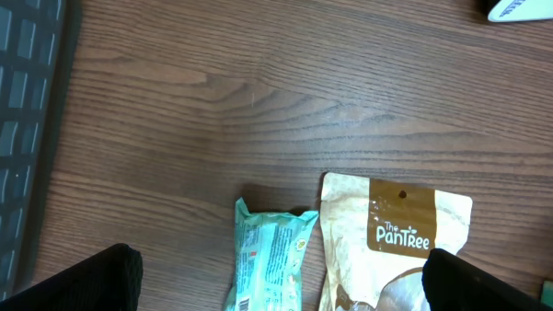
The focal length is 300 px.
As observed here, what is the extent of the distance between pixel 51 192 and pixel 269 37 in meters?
0.262

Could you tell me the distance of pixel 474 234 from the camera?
0.986 ft

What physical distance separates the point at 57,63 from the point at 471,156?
0.394m

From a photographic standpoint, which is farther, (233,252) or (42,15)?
(233,252)

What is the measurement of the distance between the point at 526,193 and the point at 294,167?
239 millimetres

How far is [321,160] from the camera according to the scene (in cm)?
29.4

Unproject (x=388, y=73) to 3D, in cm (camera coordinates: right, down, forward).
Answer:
(10.9, -8.0, 28.9)

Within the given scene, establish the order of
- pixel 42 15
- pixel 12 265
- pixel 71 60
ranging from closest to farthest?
pixel 42 15
pixel 12 265
pixel 71 60

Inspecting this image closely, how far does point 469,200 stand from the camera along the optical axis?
11.72 inches

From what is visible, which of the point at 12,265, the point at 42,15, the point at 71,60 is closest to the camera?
the point at 42,15

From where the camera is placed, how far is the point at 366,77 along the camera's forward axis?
0.289 m

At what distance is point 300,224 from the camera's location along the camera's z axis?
269 millimetres

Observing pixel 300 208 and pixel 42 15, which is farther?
pixel 300 208

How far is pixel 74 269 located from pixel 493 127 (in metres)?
0.351

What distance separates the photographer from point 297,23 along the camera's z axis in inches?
11.26

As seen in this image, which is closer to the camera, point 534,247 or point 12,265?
point 12,265

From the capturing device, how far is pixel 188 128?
29.1 cm

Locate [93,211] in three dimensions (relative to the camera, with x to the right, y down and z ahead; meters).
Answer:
(-0.181, 0.055, 0.295)

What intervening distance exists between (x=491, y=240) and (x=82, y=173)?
41.7 cm

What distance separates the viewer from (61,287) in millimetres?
66

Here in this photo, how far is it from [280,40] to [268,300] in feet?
0.811

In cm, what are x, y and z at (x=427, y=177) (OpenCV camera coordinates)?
(15.1, 2.2, 29.6)

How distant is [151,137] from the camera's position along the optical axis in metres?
0.291
